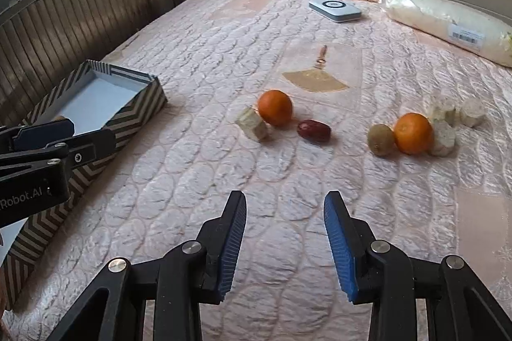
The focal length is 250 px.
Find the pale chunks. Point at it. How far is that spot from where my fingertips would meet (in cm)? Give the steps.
Where the fingertips would meet: pixel (282, 205), depth: about 12.9 cm
Pale chunks: pixel (253, 123), depth: about 20.7 cm
Forward = object depth - fingertip depth = 20.7 - 12.9 = 7.8 cm
Right of the fingertips: about -2.3 cm
Down from the fingertips: about -4.6 cm
Straight-line distance = sqrt(forward^2 + right^2 + down^2) = sqrt(7.8^2 + (-2.3)^2 + (-4.6)^2) = 9.3 cm
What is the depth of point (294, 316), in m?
0.123
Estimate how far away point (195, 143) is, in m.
0.225
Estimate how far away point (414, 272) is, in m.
0.066
